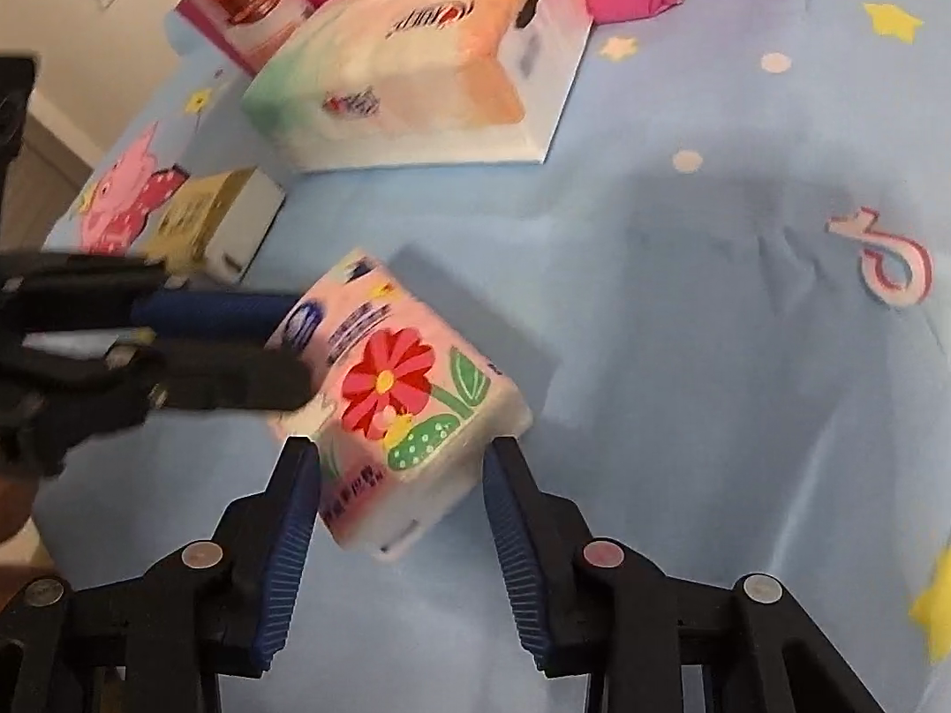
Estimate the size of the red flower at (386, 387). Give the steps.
True size: about 2.7 cm
Edges: (360, 433), (418, 335)
Size in the image = sqrt((418 - 360)^2 + (433 - 335)^2) = 114 px
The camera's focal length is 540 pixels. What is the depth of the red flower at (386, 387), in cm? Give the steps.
Distance from the camera = focal length * true size / size in the image = 540 * 2.7 / 114 = 12.8 cm
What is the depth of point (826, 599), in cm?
7.1
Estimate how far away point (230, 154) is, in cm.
33.1
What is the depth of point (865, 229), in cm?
10.2
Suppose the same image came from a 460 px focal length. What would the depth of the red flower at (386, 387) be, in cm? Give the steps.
Distance from the camera = focal length * true size / size in the image = 460 * 2.7 / 114 = 10.9 cm
